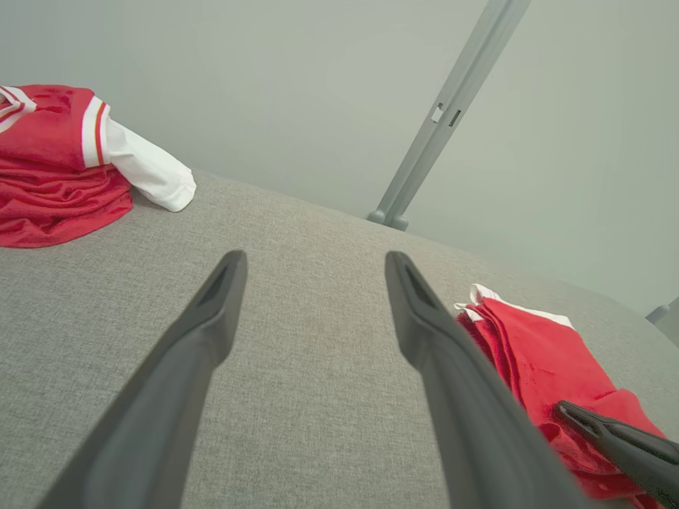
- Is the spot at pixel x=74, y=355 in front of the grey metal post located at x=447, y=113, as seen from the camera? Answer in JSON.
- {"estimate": true}
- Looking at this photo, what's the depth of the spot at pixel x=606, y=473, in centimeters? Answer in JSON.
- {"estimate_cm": 23.7}
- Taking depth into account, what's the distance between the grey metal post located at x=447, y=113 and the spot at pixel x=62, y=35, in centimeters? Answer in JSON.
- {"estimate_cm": 68.4}
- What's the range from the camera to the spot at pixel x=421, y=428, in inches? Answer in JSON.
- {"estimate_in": 9.3}
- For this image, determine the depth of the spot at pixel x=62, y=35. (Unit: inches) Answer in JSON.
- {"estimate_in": 19.3}
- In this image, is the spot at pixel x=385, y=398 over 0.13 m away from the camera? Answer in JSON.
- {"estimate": true}
